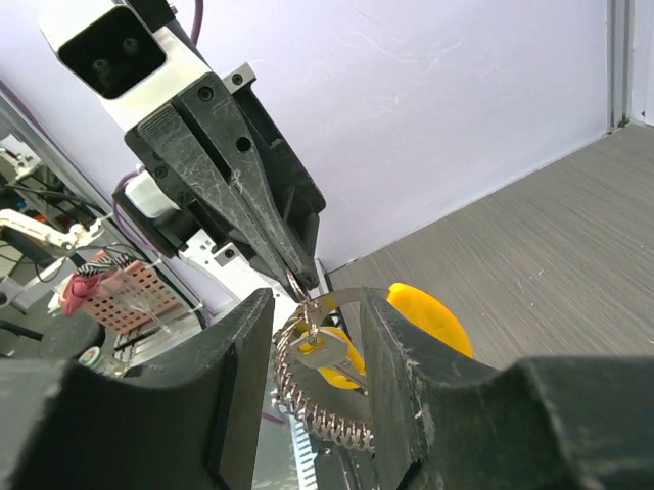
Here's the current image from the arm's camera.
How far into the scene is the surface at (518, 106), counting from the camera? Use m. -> 0.81
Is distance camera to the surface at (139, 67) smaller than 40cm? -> Yes
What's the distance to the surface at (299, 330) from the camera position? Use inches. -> 7
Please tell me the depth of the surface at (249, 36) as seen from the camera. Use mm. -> 659
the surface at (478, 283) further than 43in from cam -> No
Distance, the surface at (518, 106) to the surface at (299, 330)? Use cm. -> 81
